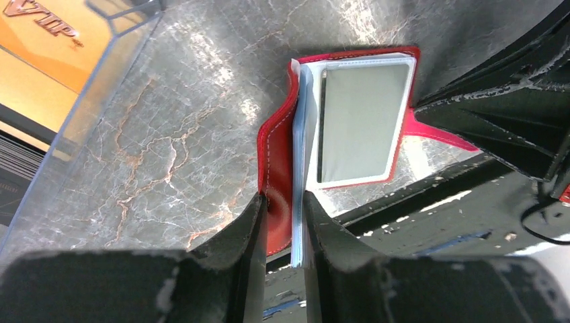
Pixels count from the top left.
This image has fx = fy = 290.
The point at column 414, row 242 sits 28.3 cm from the camera.
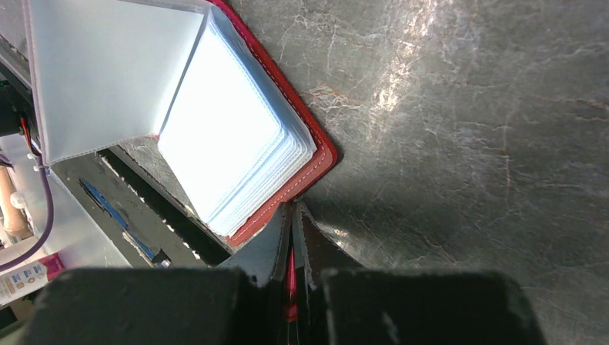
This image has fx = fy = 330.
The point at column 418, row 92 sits 10.1 cm from the camera.
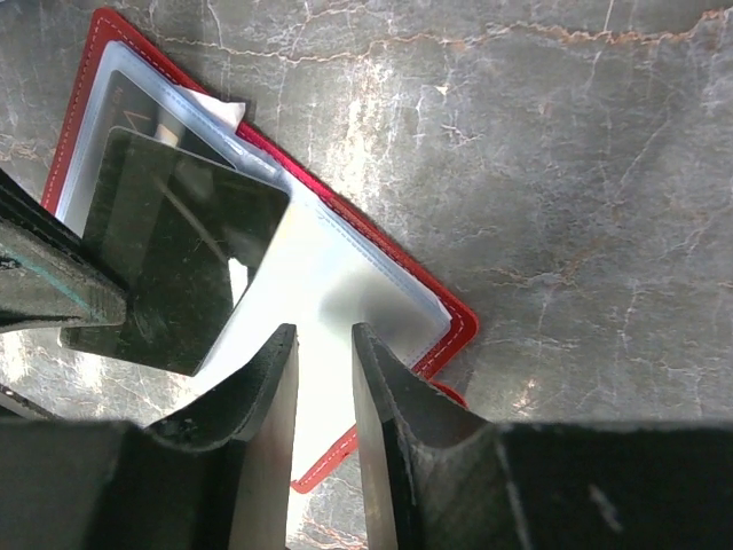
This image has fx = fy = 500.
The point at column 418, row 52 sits 12.9 cm from the camera.
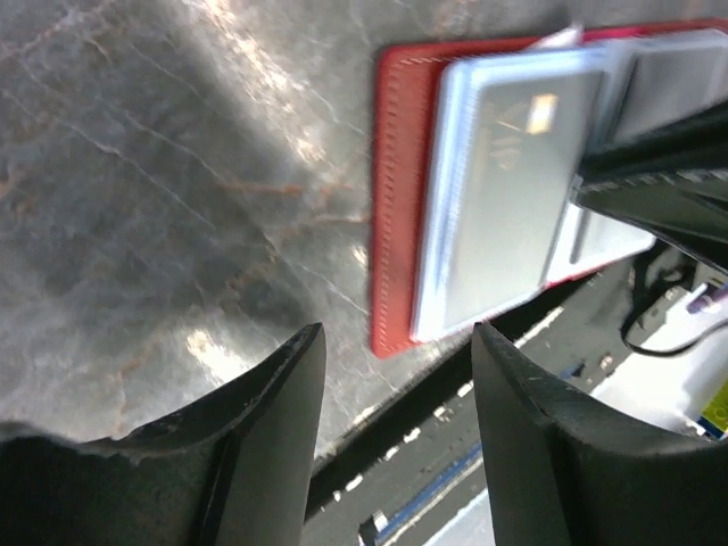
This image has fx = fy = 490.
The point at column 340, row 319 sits 16.1 cm from the camera.
